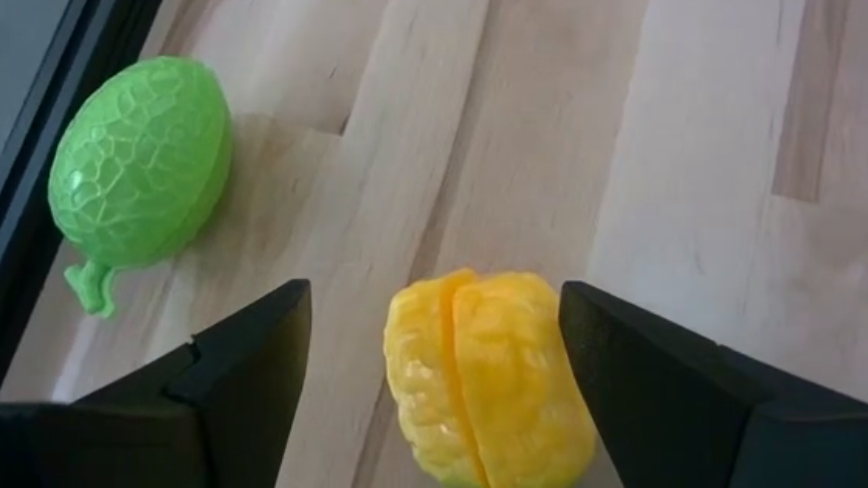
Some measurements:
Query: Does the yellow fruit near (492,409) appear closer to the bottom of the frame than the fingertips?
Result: Yes
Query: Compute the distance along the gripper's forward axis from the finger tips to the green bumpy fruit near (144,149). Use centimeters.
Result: 4.1 centimeters
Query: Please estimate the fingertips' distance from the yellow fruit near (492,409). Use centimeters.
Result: 2.7 centimeters
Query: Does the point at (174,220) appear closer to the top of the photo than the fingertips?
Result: Yes
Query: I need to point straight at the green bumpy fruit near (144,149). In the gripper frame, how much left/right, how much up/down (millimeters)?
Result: Left: 80 millimeters, up: 24 millimeters
